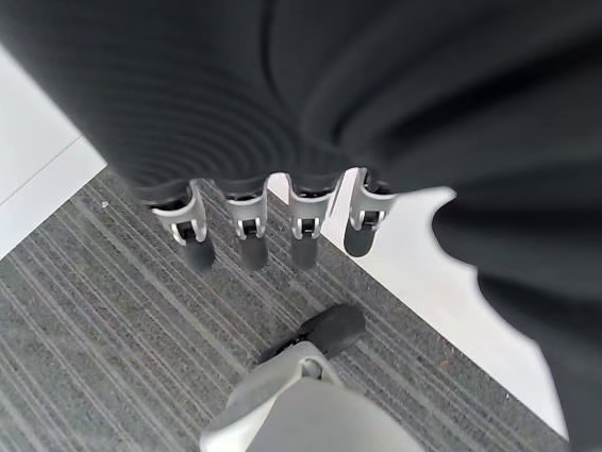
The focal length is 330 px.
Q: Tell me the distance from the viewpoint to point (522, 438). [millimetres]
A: 483 millimetres.
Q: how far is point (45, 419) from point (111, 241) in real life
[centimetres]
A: 28.5 centimetres.
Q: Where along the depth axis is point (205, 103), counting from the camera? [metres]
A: 0.066 metres.
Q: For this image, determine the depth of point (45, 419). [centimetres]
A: 49.2 centimetres.
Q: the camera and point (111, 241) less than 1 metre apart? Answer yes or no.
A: Yes.
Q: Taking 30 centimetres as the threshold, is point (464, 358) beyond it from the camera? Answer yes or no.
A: Yes.
